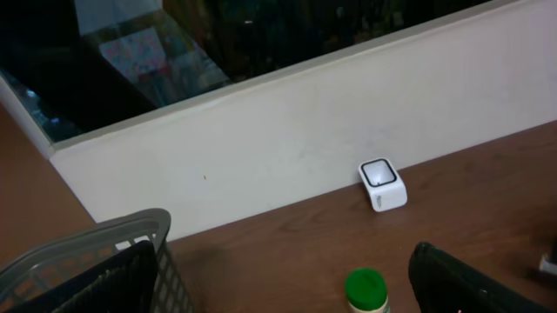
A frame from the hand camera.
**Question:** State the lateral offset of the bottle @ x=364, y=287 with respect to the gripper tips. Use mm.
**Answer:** Close to 135 millimetres to the right.

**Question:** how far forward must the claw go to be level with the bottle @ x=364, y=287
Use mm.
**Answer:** About 243 millimetres, forward only.

